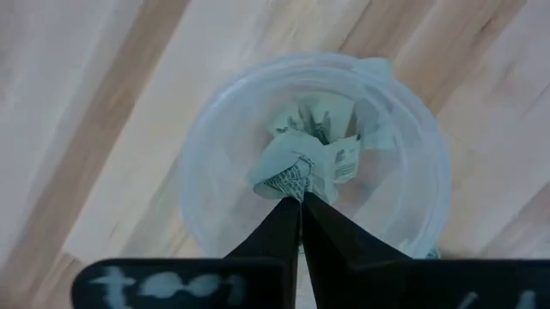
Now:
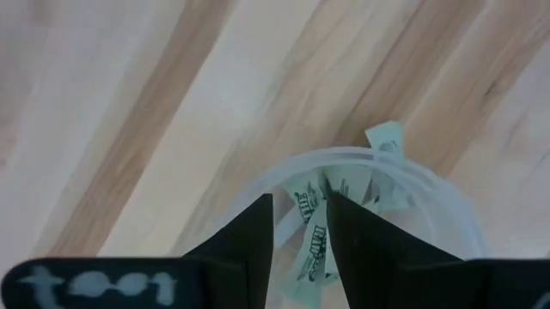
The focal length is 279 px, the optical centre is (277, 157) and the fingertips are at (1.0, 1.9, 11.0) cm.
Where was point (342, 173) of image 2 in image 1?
[325, 106]
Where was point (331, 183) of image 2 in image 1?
[314, 115]
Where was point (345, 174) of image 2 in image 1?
[328, 107]
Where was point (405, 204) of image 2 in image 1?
[388, 144]
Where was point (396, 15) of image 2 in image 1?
out of view
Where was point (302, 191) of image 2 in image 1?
[283, 126]
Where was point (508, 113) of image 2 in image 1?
[503, 51]
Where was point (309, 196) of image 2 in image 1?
[290, 128]
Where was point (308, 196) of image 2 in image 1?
[289, 128]
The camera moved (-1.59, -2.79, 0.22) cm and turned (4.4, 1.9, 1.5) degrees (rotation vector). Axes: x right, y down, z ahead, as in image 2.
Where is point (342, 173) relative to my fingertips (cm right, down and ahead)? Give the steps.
Same point in image 1: (325, 106)
Lens distortion: small
Without the rotation = (325, 106) rotated by (-4.4, -1.9, -1.5) degrees = (314, 127)
Parallax in y = 127 − 173 = -46 px
Pixels from centre = 127 − 157 = -30 px
Depth = (focal length × move down − pixels from centre × move ahead) / parallax = (279 × (-2.79) − (-30) × 0.22) / (-46) = (-778.41 − (-6.6)) / (-46) = -771.81 / (-46) = 16.8 cm
Right of the camera = (x − centre x) × depth / focal length = (342 − 277) × 16.8 / 279 = 3.9 cm
Down from the camera = (y − centre y) × depth / focal length = (173 − 157) × 16.8 / 279 = 1.0 cm
Offset = (right, down, depth) − fingertips = (3.9, 1.0, 16.8) − (1.0, 1.9, 11.0) = (2.9, -0.9, 5.8) cm
Between the fingers? no
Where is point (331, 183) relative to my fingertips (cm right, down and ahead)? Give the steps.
Same point in image 1: (314, 115)
Lens distortion: small
Without the rotation = (314, 115) rotated by (-4.4, -1.9, -1.5) degrees = (304, 136)
Parallax in y = 136 − 183 = -47 px
Pixels from centre = 136 − 157 = -21 px
Depth = (focal length × move down − pixels from centre × move ahead) / parallax = (279 × (-2.79) − (-21) × 0.22) / (-47) = (-778.41 − (-4.62)) / (-47) = -773.79 / (-47) = 16.5 cm
Right of the camera = (x − centre x) × depth / focal length = (331 − 277) × 16.5 / 279 = 3.2 cm
Down from the camera = (y − centre y) × depth / focal length = (183 − 157) × 16.5 / 279 = 1.5 cm
Offset = (right, down, depth) − fingertips = (3.2, 1.5, 16.5) − (1.0, 1.9, 11.0) = (2.2, -0.4, 5.5) cm
Between the fingers? no
